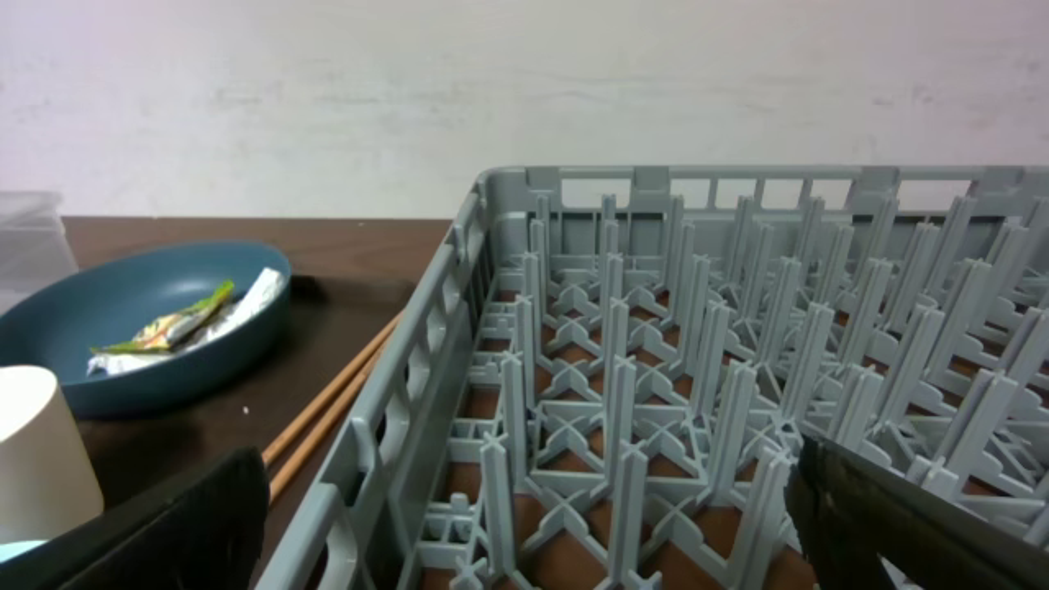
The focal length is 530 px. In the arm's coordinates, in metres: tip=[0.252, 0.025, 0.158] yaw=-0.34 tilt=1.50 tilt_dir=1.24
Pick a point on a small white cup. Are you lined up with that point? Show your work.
Small white cup: at (49, 484)
Where the gripper would land if it went straight down: below the picture
Offset right in the picture: about -0.232 m
Offset up in the picture: about 0.106 m
Picture right, in the arm's axes = (cos(yaw), sin(yaw)) = (cos(-0.34), sin(-0.34)) = (0.943, -0.333)
Picture up, in the arm's axes = (-sin(yaw), cos(yaw)) = (0.333, 0.943)
Move = offset right * picture right + offset up * picture up = -0.232 * (0.943, -0.333) + 0.106 * (0.333, 0.943) = (-0.183, 0.177) m
New position = tip + move = (0.252, 0.025) + (-0.183, 0.177) = (0.069, 0.202) m
Length of the move = sqrt((-0.183)^2 + 0.177^2) = 0.255 m
Lined up (within 0.02 m)? 0.255 >= 0.02, so no
